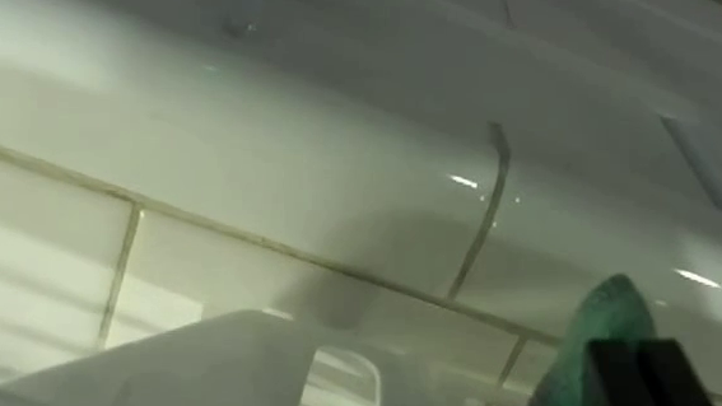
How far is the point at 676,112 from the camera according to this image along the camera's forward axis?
0.43 m

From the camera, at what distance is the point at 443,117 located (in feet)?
0.88

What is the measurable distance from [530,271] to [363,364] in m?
0.06

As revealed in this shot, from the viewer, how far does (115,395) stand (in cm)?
16.0

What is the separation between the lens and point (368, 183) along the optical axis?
0.810 ft

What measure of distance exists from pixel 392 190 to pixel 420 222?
0.038 ft

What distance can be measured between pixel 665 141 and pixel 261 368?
0.767 ft

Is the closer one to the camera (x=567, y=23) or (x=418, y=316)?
(x=418, y=316)

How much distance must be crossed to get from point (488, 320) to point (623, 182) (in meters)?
0.06

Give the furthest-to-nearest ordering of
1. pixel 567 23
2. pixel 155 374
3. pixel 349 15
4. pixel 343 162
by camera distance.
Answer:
pixel 567 23 → pixel 349 15 → pixel 343 162 → pixel 155 374

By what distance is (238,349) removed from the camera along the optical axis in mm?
210

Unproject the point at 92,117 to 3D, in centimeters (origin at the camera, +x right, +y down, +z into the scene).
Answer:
(-6.6, -2.0, 24.4)

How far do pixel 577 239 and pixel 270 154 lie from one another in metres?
0.09

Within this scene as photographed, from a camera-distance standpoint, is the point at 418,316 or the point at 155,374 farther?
the point at 418,316

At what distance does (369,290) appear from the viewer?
0.26m

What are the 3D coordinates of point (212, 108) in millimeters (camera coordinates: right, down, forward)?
(-36, -23, 241)

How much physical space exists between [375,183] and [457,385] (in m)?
0.06

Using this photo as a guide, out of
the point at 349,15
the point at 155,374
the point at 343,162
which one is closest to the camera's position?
the point at 155,374

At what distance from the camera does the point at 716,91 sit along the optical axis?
1.735 feet

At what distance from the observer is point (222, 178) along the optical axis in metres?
0.25

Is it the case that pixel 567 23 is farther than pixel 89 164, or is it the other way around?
pixel 567 23

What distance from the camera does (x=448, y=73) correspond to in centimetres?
34.0

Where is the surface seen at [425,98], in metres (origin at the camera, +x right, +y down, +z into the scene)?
(0.020, -0.031, 0.283)
